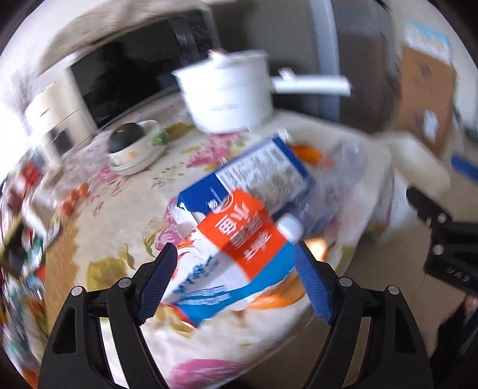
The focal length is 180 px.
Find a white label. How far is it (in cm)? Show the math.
Pixel: (264, 173)
Endpoints: (243, 155), (282, 206)
Apparent span = sqrt((282 - 243)**2 + (206 - 155)**2) = 64 px
True span ~ 8.2 cm
Distance from the camera = focal length * true span / apparent span = 180 * 8.2 / 64 = 23.1 cm
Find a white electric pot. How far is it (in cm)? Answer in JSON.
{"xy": [226, 91], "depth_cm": 34.0}
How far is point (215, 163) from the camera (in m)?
0.357
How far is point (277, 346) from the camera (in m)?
0.151
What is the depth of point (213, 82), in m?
0.325
